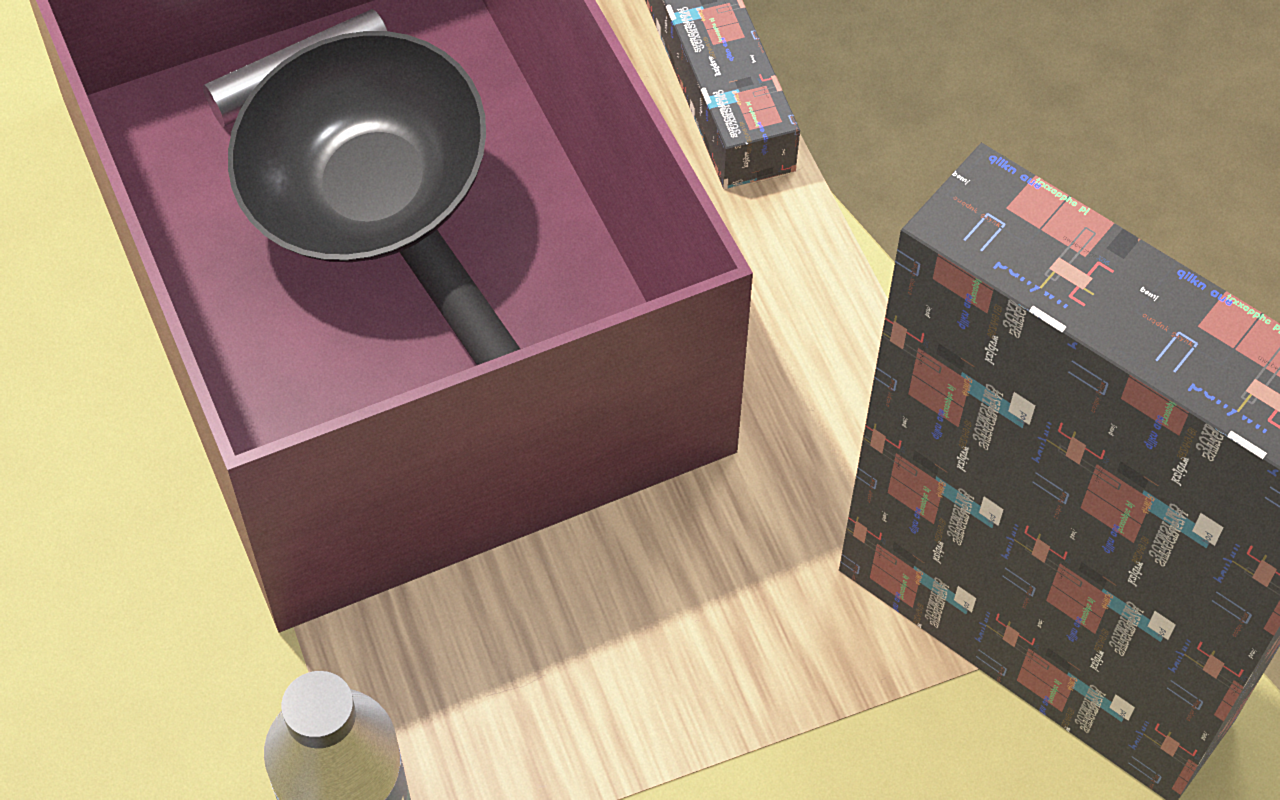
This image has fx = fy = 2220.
For the bowl near (357,146) versus the bottle near (333,744), closer to the camera is the bottle.
For pixel (797,422) versus pixel (1254,302), closer to the camera is pixel (797,422).
For pixel (429,694) versus pixel (162,57), closer to the camera is pixel (429,694).
